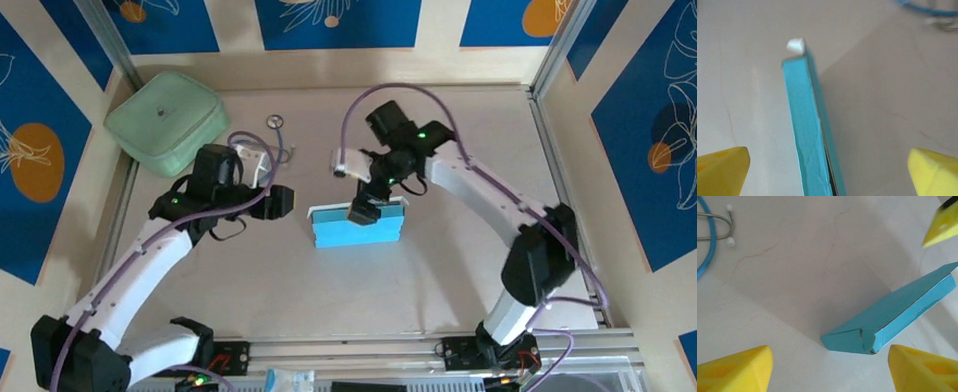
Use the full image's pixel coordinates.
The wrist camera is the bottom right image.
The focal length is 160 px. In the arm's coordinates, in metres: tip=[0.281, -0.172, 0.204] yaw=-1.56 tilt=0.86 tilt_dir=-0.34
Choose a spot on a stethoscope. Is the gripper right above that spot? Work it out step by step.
Stethoscope: at (713, 232)
Going straight down, the gripper lands at: (787, 352)
Error right in the picture ≈ -0.136 m
Error up in the picture ≈ 0.184 m
Picture right, in the arm's axes = (cos(yaw), sin(yaw)) = (cos(-1.56), sin(-1.56)) = (0.011, -1.000)
Picture up, in the arm's axes = (-sin(yaw), cos(yaw)) = (1.000, 0.011)
Move = error right * picture right + error up * picture up = -0.136 * (0.011, -1.000) + 0.184 * (1.000, 0.011) = (0.183, 0.138) m
Goal = tip + move = (0.281, -0.172) + (0.183, 0.138) = (0.464, -0.034) m
Distance to move = sqrt(0.183^2 + 0.138^2) = 0.229 m
Lined up (within 0.02 m)? 0.229 >= 0.02, so no
